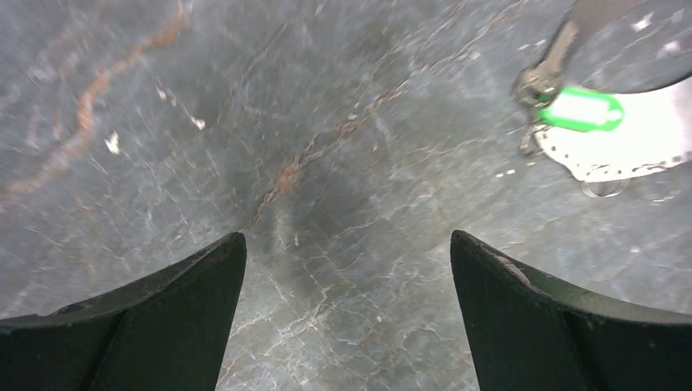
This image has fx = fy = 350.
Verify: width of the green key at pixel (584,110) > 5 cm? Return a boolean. False
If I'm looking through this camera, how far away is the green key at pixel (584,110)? About 20 cm from the camera.
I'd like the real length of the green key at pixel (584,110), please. I'd say 4 cm.
